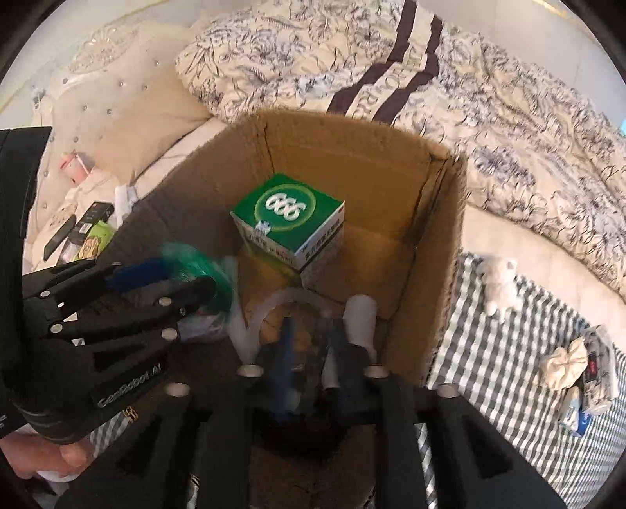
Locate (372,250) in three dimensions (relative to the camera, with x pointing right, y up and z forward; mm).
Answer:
(72, 15, 284)

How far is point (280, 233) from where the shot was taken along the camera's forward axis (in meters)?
0.21

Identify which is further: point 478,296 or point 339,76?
point 339,76

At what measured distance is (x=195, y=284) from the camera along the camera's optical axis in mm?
136

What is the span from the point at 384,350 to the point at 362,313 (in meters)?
0.04

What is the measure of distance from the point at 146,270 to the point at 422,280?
20.2 centimetres

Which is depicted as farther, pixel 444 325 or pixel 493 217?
pixel 493 217

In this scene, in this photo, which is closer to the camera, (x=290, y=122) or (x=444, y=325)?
(x=444, y=325)

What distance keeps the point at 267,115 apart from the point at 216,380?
0.29m

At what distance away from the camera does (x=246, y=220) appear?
226 millimetres

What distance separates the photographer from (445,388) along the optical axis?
0.214 feet

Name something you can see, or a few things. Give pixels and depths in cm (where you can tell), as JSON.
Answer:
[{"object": "green packet", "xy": [196, 266], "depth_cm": 15.3}, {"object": "open cardboard box", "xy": [352, 129], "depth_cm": 19.5}, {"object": "checked cloth", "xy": [489, 352], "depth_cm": 20.5}, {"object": "scrunchie", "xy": [565, 368]}, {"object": "white ring", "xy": [274, 309]}, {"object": "white plush toy", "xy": [499, 282], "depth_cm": 21.5}]

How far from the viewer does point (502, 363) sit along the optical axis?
19.4 cm

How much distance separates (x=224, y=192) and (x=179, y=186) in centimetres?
5.7

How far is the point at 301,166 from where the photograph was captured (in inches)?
10.26

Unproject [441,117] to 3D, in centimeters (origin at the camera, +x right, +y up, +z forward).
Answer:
(23.2, 26.1, 33.0)

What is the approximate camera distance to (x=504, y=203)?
27.3 cm

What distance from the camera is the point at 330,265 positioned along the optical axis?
27.9 cm
